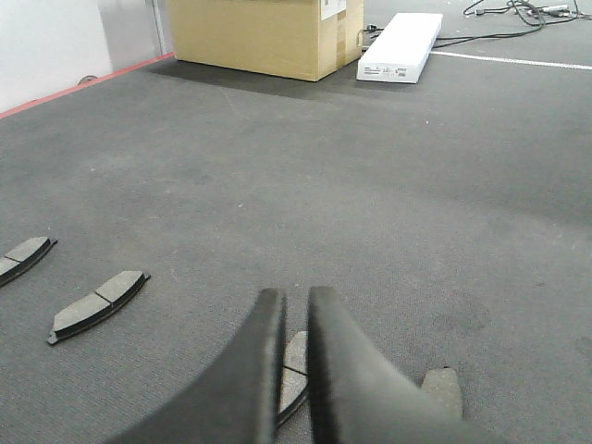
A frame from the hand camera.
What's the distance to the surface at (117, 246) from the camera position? That's 0.564 m.
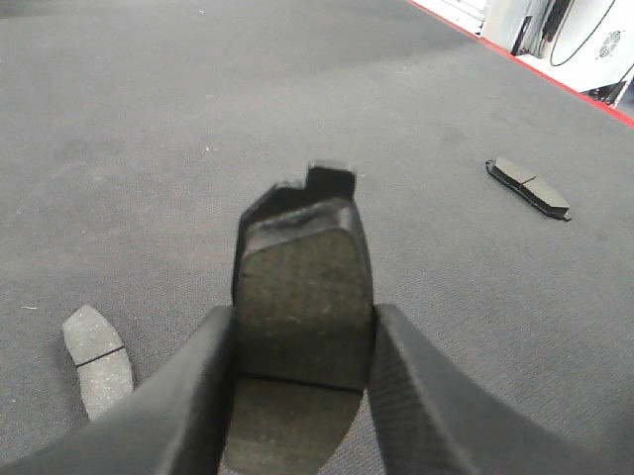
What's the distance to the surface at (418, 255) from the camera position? That's 0.473 m.
